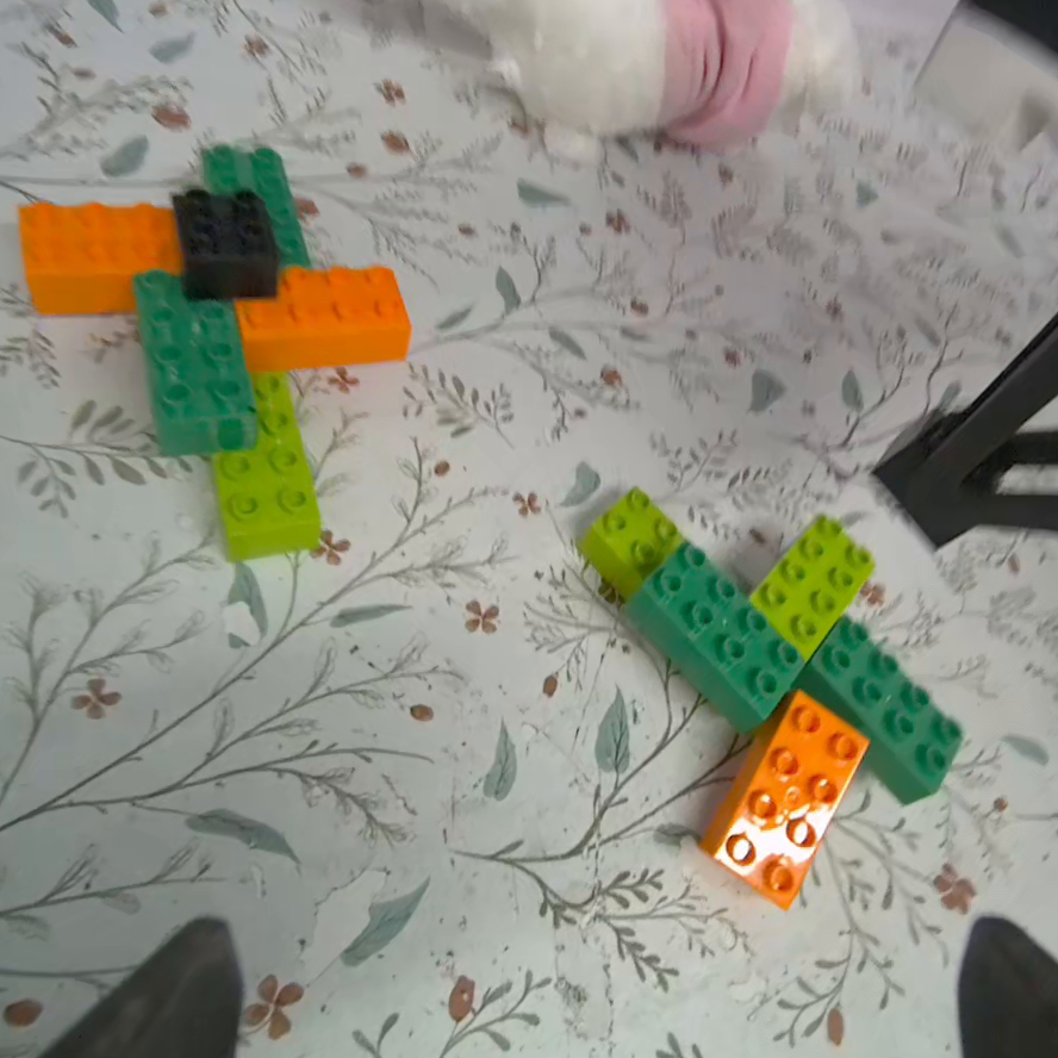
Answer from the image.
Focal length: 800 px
[request] I'm curious how wide the orange brick at (797, 773) is.
1. 0.9 in 2. 0.6 in 3. 1.4 in 4. 0.4 in
[reply] 3
